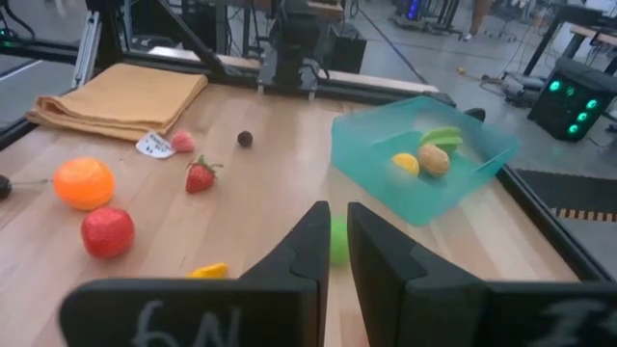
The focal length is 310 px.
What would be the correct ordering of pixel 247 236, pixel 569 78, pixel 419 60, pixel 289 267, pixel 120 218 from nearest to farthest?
pixel 289 267 < pixel 120 218 < pixel 247 236 < pixel 569 78 < pixel 419 60

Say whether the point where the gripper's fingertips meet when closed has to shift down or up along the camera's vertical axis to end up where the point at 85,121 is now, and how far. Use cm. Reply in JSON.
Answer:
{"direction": "up", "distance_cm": 8.7}

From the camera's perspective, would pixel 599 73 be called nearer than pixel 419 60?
Yes

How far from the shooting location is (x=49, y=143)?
425mm

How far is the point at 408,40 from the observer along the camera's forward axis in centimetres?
460.8

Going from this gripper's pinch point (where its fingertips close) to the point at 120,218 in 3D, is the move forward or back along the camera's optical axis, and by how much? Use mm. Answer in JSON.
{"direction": "forward", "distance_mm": 177}

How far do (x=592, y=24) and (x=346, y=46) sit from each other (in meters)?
2.392

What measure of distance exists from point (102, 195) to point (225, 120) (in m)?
0.256

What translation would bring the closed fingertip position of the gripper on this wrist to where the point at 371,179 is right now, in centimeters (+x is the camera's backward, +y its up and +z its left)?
(-31.8, 0.5, -7.6)

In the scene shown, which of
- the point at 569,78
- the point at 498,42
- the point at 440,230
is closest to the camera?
the point at 440,230

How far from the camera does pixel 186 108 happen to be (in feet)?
1.817

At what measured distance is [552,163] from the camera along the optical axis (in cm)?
227.1

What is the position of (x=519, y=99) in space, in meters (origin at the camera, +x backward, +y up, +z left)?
(-3.144, 0.711, -2.137)

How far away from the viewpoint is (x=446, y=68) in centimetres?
388.0

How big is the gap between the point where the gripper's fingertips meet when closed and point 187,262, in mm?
244

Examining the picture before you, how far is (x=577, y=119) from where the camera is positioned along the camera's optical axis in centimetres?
251.8

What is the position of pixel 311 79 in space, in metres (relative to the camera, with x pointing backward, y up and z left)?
(-0.679, 0.196, -0.008)

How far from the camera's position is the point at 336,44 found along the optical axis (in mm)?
2454

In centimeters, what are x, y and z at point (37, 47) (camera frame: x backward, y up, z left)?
(-62.9, 24.7, 54.8)

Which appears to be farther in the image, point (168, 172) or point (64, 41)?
point (64, 41)

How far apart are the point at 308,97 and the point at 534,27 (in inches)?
171.38

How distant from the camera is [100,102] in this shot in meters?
0.487

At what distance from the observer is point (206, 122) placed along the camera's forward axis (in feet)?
1.735

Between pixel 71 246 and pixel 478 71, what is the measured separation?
14.058ft

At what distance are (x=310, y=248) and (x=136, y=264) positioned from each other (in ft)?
0.934

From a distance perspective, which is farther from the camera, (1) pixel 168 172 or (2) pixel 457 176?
(2) pixel 457 176

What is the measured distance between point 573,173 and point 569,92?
0.837 metres
